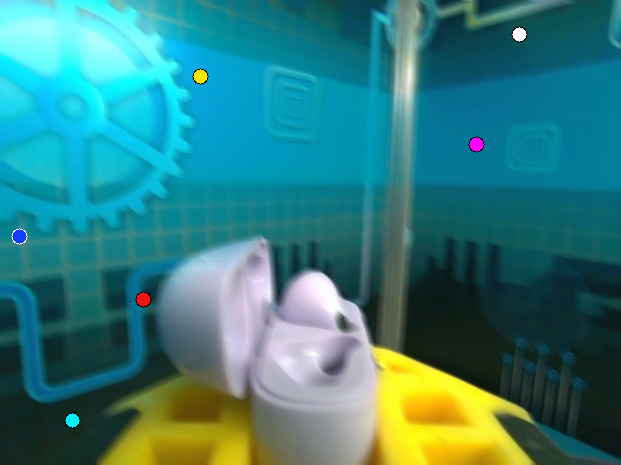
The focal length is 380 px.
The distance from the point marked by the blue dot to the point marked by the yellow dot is 12.0in.
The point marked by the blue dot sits 16.3in from the camera.
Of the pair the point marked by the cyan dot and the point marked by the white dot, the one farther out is the point marked by the white dot.
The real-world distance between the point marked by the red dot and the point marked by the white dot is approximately 29.0in.
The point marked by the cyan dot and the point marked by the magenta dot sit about 30.3in from each other.
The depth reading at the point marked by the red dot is 20.1in.
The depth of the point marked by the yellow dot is 20.9in.
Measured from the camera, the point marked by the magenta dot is 27.8in away.
